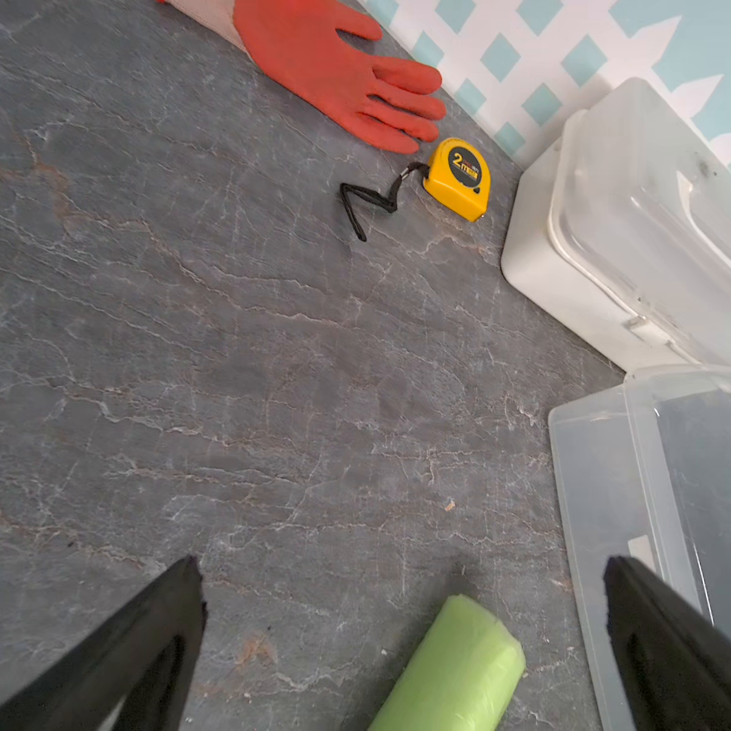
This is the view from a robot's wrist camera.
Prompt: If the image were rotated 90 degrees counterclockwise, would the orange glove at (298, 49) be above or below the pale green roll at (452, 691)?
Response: below

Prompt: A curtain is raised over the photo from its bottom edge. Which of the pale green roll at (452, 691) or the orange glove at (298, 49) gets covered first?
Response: the pale green roll

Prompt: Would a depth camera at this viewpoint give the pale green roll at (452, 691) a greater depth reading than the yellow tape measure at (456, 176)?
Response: no

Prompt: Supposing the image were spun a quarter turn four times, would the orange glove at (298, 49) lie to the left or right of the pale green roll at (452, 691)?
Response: left

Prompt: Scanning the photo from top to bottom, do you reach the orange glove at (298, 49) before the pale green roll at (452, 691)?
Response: yes

